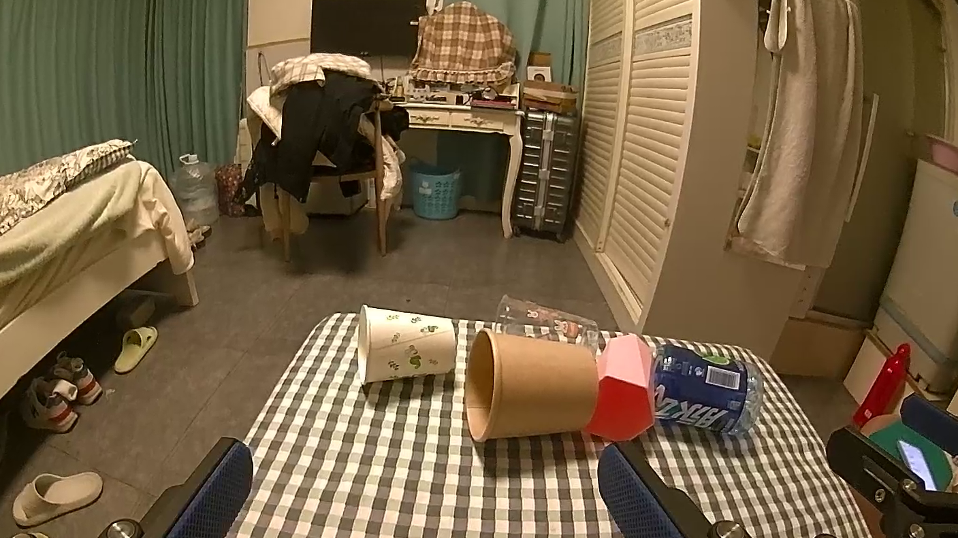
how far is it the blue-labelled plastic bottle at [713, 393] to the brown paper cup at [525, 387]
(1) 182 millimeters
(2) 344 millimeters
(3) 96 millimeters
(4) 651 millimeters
1
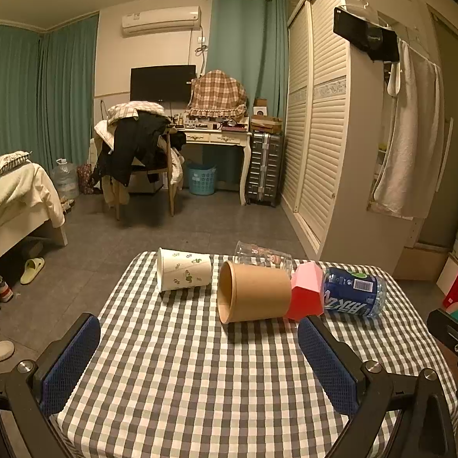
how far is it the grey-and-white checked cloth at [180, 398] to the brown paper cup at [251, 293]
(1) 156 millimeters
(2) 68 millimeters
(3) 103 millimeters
1
